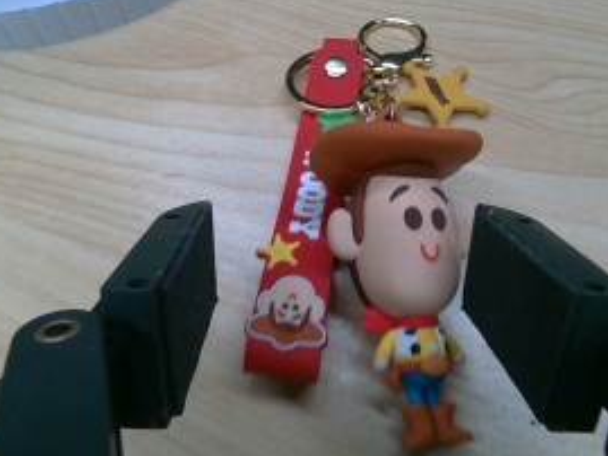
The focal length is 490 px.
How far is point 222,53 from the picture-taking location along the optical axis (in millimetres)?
168

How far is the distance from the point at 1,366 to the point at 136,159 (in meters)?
0.07

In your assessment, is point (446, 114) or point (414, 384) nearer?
point (414, 384)

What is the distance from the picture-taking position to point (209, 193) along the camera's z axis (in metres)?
0.14

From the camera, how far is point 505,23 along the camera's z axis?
170 mm

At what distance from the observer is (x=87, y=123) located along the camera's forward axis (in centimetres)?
15.5

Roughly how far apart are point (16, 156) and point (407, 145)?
0.12 m

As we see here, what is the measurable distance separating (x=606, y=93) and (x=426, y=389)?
114 mm

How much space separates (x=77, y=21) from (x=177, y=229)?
12.4 centimetres

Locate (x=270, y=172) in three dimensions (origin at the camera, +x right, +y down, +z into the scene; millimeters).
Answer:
(-10, -16, 143)

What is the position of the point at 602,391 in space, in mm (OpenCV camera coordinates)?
(43, 24, 70)

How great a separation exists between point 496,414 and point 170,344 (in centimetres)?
7.6

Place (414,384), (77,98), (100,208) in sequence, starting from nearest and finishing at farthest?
1. (414,384)
2. (100,208)
3. (77,98)

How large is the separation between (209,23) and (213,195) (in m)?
0.07

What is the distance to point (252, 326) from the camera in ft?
0.35

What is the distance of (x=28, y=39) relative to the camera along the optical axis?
17.1 centimetres

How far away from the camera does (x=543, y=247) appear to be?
0.262ft

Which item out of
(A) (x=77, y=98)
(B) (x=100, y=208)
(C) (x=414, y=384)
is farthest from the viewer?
(A) (x=77, y=98)

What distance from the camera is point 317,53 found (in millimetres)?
156

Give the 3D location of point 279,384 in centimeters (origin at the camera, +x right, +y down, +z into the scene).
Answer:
(-0.6, 3.6, 11.3)

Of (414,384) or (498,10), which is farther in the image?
(498,10)

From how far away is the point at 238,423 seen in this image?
0.11m

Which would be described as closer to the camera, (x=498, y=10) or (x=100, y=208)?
(x=100, y=208)
